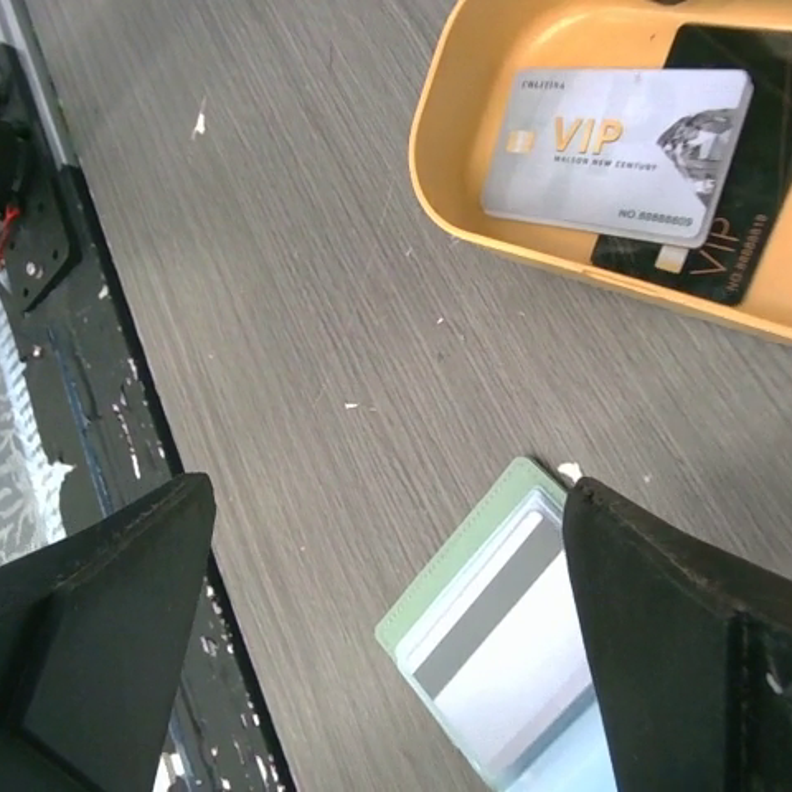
Q: If every pixel's x were replaced by width minus x, which side would the silver VIP credit card seen at (x=617, y=136) land on, left or right?
[a] left
[b] right
A: a
Q: Drag the silver VIP credit card seen at (x=617, y=136) horizontally toward the nearest side edge of the frame. Which of its sides is at the front, left or right?
[a] left
[b] right
A: b
